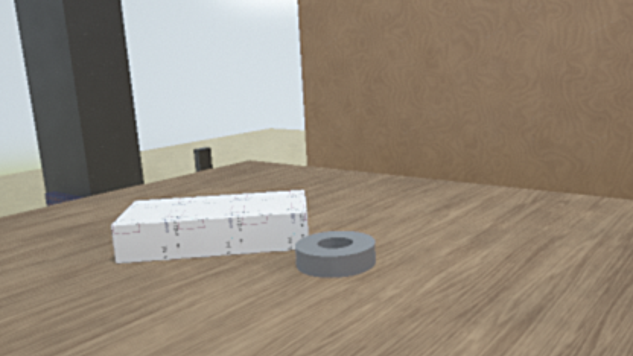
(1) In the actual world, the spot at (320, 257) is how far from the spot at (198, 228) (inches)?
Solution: 5.2 in.
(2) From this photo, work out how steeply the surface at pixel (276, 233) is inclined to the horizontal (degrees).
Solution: 90°.
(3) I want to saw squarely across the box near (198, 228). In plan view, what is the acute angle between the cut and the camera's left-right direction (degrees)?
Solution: 88°.
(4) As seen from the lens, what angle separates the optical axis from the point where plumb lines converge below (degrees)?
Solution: 78°.
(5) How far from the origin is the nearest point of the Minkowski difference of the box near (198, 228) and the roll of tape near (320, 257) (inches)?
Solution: 0.6 in.
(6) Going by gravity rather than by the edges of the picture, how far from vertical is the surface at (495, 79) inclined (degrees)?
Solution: 0°.
